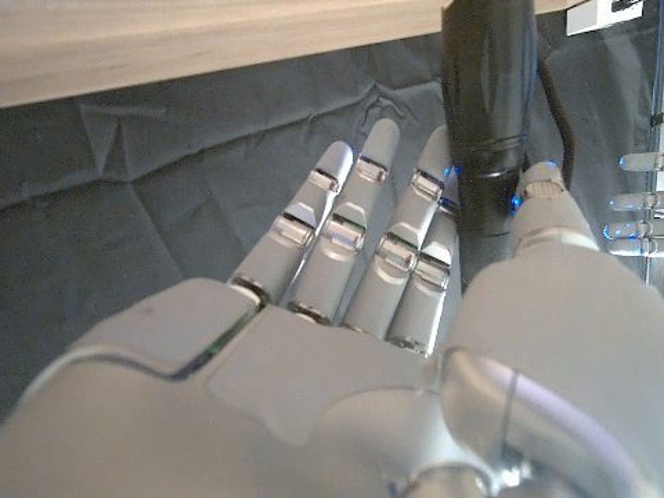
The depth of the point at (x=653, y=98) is 688 millimetres.
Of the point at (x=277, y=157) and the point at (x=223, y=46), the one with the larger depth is the point at (x=277, y=157).
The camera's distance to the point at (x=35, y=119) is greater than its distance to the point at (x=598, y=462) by 416 millimetres.
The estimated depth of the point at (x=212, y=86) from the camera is 480 millimetres.
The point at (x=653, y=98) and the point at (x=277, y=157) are 955 millimetres apart.
